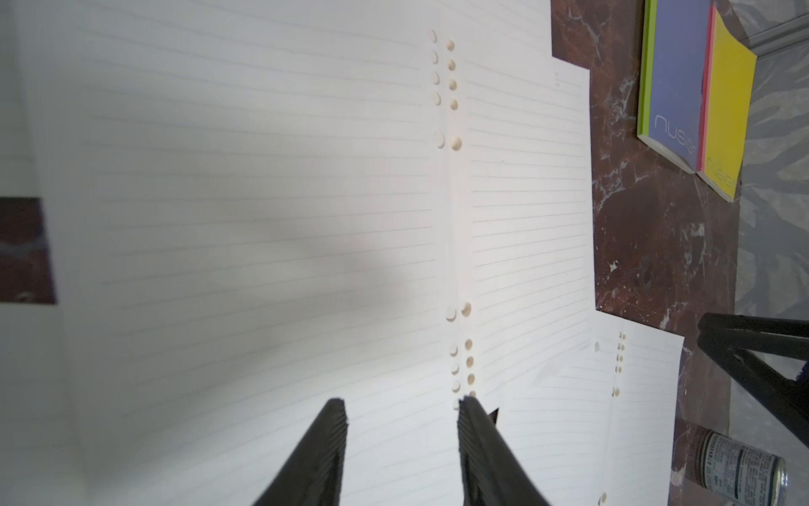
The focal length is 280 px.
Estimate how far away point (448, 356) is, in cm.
16.0
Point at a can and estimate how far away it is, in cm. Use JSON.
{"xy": [731, 457], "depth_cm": 36.9}
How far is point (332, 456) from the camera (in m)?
0.080
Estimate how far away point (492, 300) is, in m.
0.177
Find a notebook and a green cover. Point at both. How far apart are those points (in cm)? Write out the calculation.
Notebook: at (731, 60), depth ≈ 39.7 cm
Green cover: at (647, 74), depth ≈ 27.9 cm
Gap in the image plane ≈ 23.8 cm
Depth gap = 39.7 - 27.9 = 11.8 cm
Total distance = √(gap in the image plane² + depth gap²) = √(23.8² + 11.8²) = 26.6 cm
